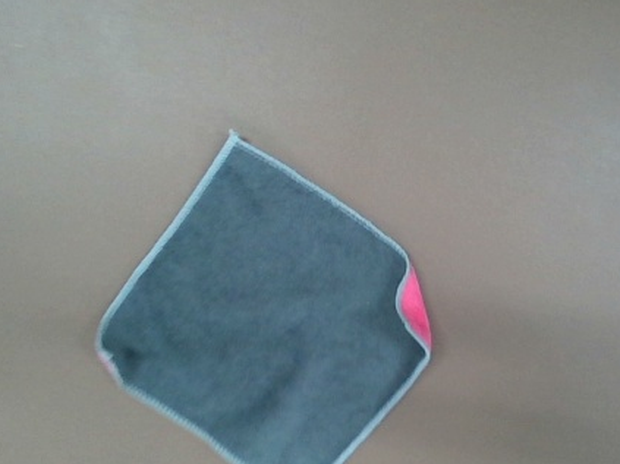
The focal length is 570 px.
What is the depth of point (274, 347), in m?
0.477
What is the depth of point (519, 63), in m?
0.430
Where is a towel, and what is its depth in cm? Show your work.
Pixel: (270, 327)
Edges: (157, 243), (392, 406)
Apparent size = sqrt((392 - 157)**2 + (406 - 243)**2) = 286 px
True size ~ 23.8 cm
Depth = focal length * true size / apparent size = 570 * 23.8 / 286 = 47.4 cm
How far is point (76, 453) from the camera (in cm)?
49.5
